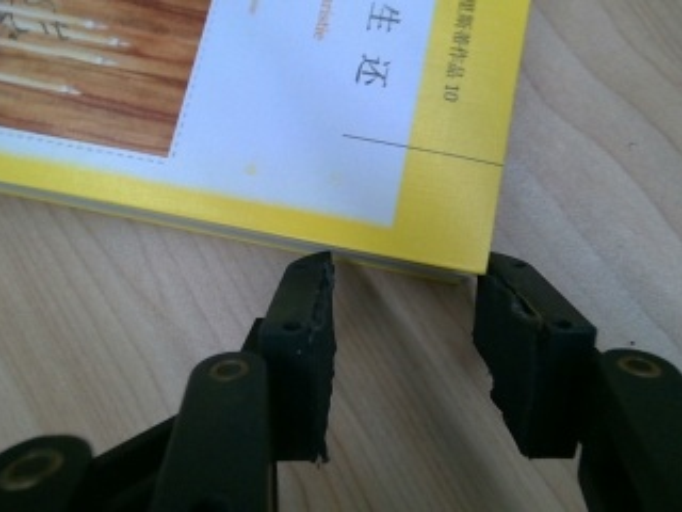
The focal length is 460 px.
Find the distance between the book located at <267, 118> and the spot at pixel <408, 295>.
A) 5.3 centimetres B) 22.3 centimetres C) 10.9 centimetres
A) 5.3 centimetres
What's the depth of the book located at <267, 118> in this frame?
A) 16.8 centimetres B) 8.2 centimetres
B) 8.2 centimetres
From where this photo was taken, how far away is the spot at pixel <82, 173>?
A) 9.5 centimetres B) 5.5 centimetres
A) 9.5 centimetres
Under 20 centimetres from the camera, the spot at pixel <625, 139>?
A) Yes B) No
A) Yes
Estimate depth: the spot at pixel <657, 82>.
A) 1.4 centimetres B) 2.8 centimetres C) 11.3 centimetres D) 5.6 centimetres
C) 11.3 centimetres
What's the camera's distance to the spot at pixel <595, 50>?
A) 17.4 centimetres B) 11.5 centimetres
B) 11.5 centimetres
